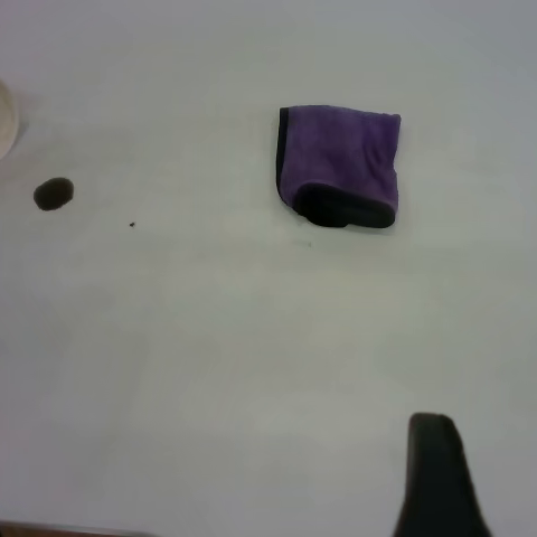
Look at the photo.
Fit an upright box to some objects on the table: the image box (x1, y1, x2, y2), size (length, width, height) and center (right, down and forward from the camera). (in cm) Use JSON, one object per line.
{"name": "purple cloth", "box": [276, 106, 401, 227], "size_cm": [12.4, 10.6, 3.5], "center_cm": [5.8, -9.2, 58.1]}

